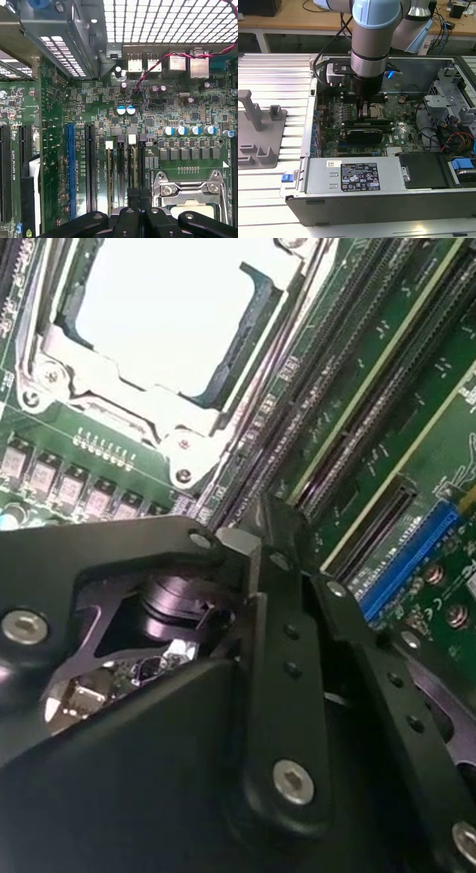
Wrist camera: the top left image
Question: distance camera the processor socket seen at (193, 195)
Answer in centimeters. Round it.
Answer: 18 cm

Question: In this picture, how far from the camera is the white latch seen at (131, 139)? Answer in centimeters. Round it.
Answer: 17 cm

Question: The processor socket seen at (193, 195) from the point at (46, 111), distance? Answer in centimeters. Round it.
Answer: 15 cm

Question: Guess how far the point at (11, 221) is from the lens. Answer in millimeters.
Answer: 189 mm

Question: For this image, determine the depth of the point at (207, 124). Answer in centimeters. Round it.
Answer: 19 cm

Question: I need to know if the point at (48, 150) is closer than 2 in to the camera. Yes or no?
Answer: no

